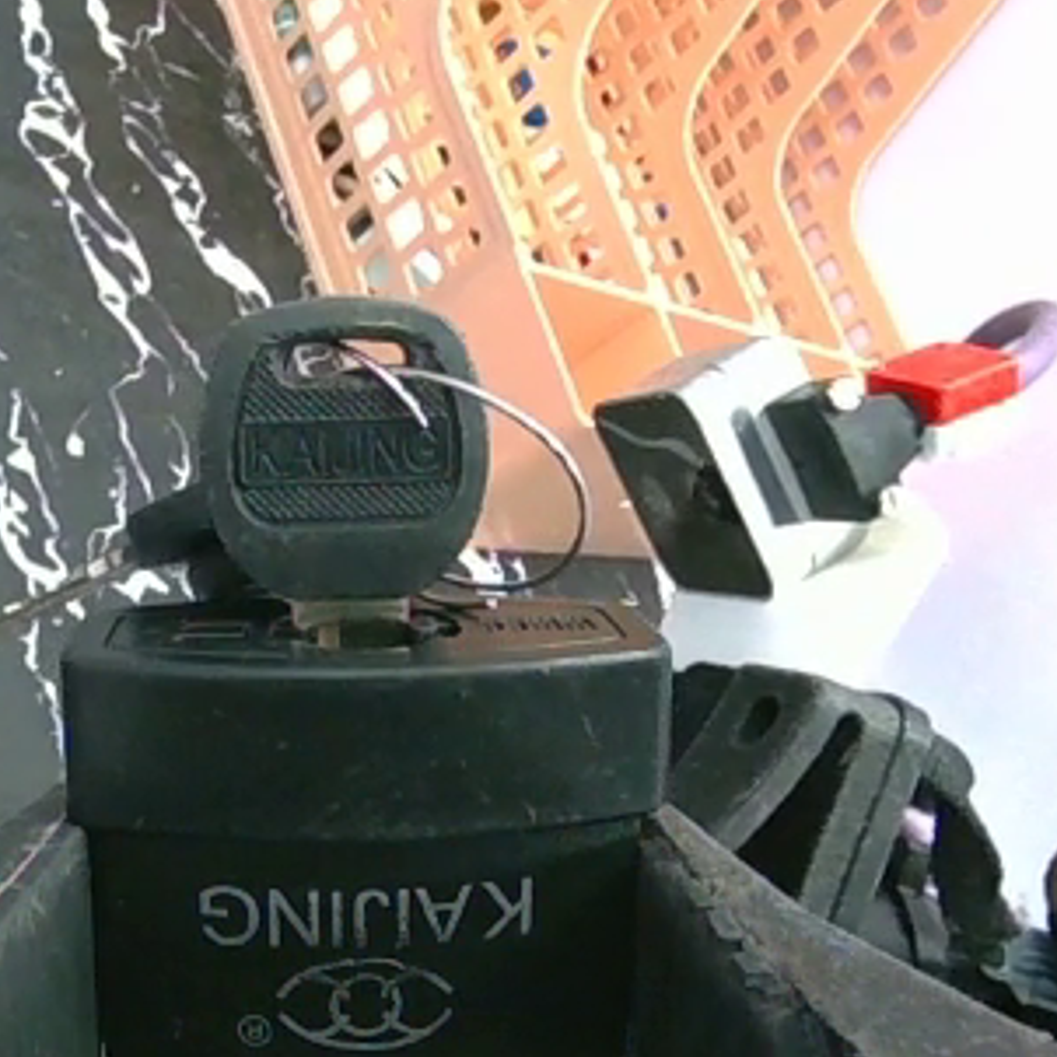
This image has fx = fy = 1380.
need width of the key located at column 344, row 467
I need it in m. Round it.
0.03
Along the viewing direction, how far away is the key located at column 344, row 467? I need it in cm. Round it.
13
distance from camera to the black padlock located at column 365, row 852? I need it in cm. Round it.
12
